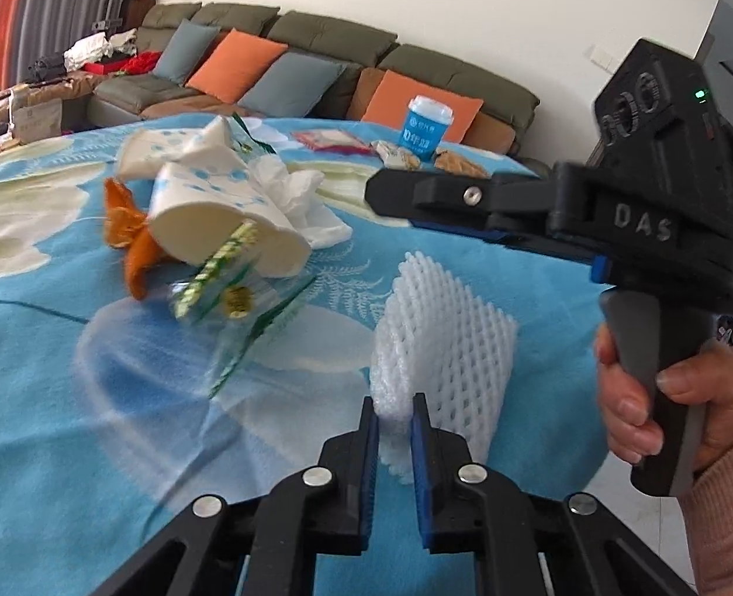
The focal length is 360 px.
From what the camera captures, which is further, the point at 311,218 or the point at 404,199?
the point at 311,218

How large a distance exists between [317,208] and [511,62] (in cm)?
163.7

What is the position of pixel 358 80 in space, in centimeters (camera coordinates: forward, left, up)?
(138.8, 5.1, 96.3)

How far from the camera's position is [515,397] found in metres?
0.179

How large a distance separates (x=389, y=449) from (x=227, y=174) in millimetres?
168

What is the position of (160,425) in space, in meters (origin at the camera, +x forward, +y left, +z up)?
(0.114, 0.079, -0.047)

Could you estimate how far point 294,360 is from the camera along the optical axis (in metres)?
0.158

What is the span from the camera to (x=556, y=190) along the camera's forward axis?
0.079m

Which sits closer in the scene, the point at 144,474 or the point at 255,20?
the point at 144,474

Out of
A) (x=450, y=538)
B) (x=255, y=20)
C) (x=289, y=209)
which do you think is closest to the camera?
(x=450, y=538)

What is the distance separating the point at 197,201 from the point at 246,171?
0.074 m

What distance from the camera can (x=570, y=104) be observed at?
1.289 metres

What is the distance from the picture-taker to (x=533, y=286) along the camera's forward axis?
0.273m

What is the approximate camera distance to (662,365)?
11.1 cm

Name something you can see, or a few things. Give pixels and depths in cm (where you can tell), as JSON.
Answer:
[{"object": "clear green-printed wrapper", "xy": [237, 299]}, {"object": "white foam fruit net", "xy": [447, 338]}, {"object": "white lid", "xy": [432, 109], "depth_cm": 39.7}, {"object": "blue flowered tablecloth", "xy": [38, 403]}]

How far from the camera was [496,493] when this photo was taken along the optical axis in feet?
0.216

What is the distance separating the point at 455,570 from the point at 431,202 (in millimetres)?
132

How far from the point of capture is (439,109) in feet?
1.310
